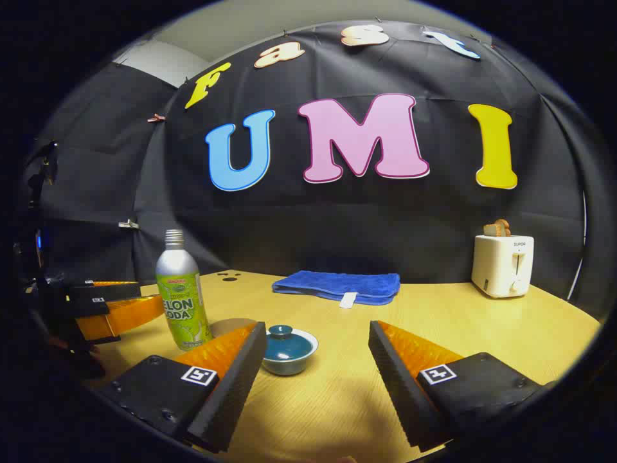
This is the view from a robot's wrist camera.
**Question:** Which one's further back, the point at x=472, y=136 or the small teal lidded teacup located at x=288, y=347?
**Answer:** point at x=472, y=136

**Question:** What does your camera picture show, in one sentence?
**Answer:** It shows a gripper over a wooden table holding a few household items, in front of a black backdrop decorated with large colorful letters.

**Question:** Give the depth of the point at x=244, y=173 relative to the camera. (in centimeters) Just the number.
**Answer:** 73

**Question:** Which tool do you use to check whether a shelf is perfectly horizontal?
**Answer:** A spirit level.

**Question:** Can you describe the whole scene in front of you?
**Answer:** My two gripper fingers, black and orange with square markers, reach over a light wooden table. On the table are a green and silver melon soda bottle, a small teal lidded dish, a folded blue towel and a white toaster with bread in it. Behind them hangs a black sheet with colorful letters spelling "Fast UMI".

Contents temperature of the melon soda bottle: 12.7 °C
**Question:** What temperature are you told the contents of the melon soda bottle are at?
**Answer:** The contents of the bottle are at 12.7 °C.

